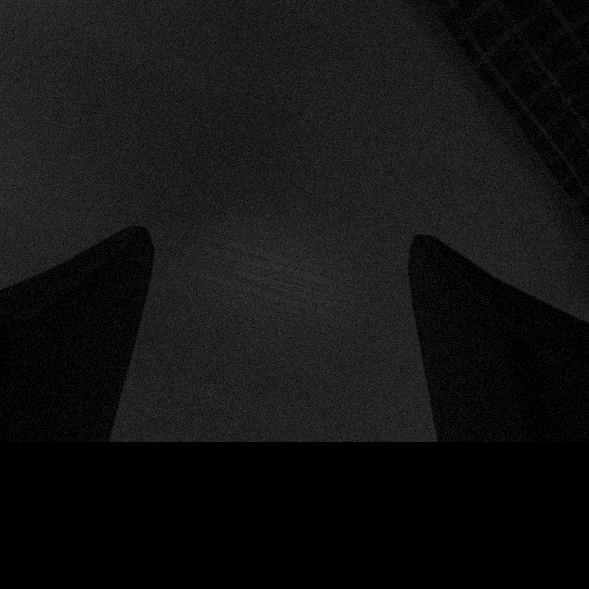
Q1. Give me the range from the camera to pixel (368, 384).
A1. 0.361 m

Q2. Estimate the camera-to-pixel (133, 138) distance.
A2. 0.247 m

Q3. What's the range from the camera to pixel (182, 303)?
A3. 0.292 m

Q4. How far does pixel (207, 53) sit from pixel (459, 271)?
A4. 0.169 m

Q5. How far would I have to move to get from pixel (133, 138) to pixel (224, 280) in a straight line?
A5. 0.089 m

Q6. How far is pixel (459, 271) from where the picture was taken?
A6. 0.111 m

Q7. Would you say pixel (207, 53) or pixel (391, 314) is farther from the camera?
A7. Pixel (391, 314)

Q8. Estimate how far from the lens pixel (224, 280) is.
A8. 0.294 m

